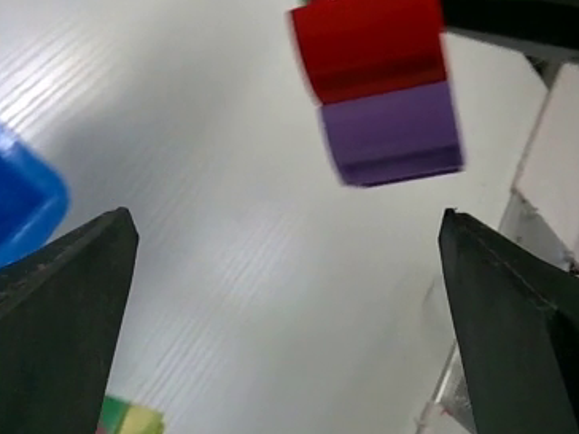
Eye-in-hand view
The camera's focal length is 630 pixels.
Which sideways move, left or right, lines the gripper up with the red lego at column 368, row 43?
right
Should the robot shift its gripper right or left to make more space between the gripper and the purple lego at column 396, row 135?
left
